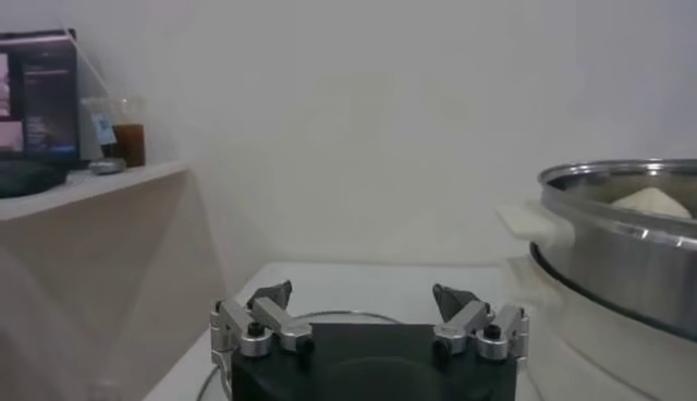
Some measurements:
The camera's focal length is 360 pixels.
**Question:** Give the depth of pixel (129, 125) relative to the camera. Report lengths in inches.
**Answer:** 25 inches

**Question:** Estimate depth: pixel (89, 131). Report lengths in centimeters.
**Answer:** 64 centimeters

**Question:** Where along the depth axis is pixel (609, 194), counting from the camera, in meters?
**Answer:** 0.40 meters

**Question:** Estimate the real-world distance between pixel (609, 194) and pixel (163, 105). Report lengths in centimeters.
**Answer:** 74 centimeters

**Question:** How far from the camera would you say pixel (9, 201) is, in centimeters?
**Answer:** 45 centimeters

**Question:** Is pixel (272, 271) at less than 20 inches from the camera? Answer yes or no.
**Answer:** no

